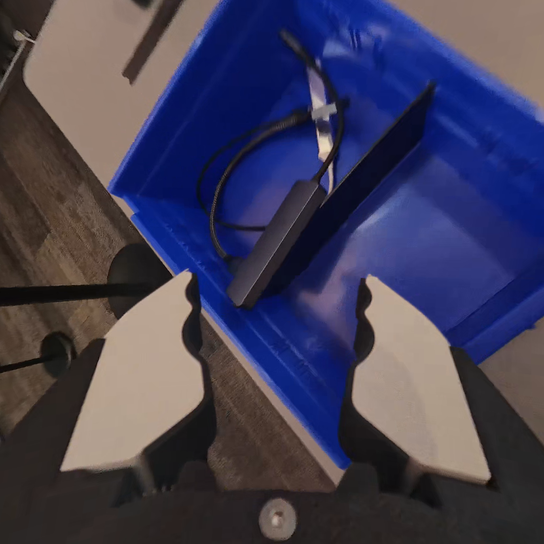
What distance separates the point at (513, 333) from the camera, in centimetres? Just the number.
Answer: 20.2
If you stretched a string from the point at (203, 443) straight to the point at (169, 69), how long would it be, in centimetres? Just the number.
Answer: 41.7
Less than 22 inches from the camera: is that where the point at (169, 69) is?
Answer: yes
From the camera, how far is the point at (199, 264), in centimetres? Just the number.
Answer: 27.1
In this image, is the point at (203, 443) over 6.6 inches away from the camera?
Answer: no
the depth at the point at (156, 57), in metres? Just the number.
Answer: 0.389
